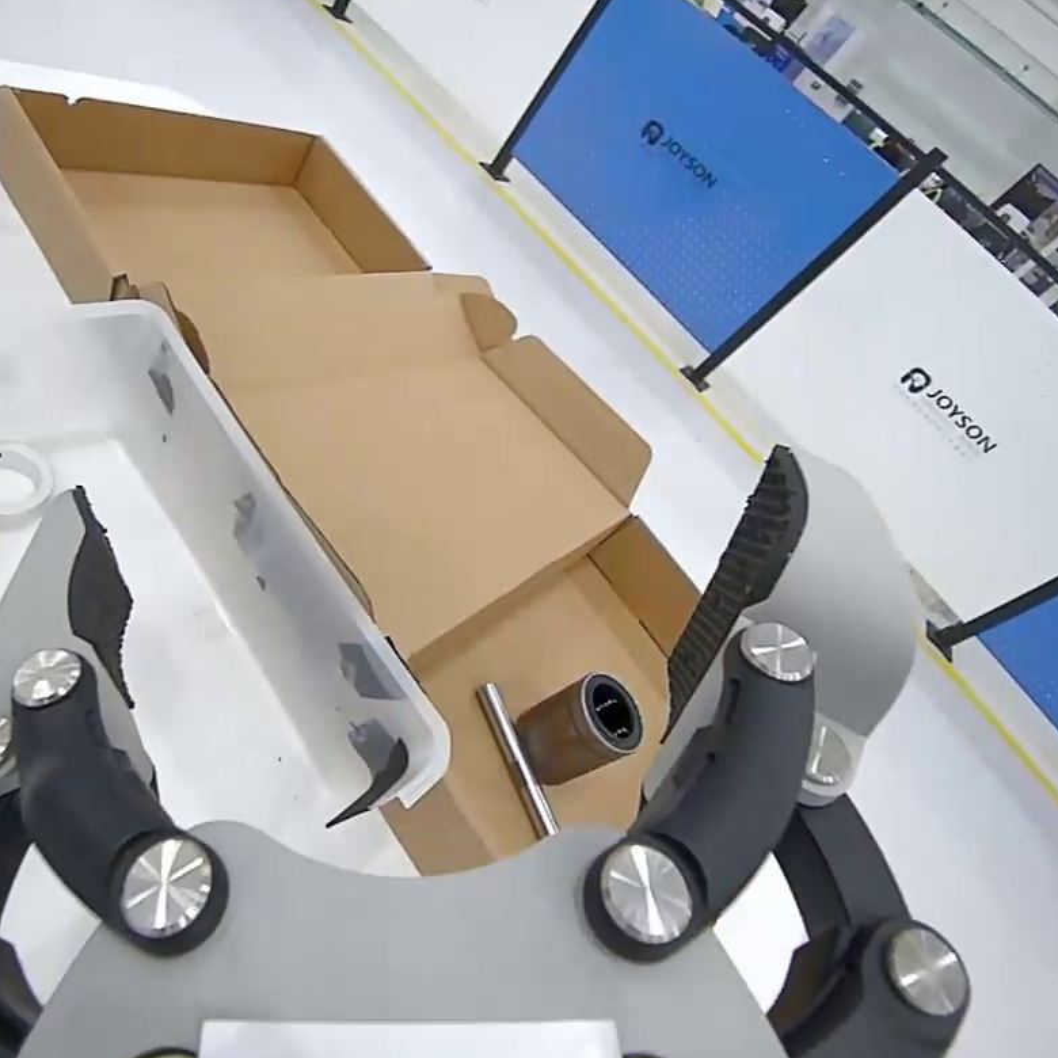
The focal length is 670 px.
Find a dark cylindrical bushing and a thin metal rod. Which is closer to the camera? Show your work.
Dark cylindrical bushing: pixel (588, 725), depth ≈ 38.4 cm
Thin metal rod: pixel (491, 700), depth ≈ 43.2 cm
Compare the depths: 38.4 < 43.2
Answer: dark cylindrical bushing
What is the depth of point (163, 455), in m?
0.397
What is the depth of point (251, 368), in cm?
45.5
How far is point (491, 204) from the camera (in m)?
2.822
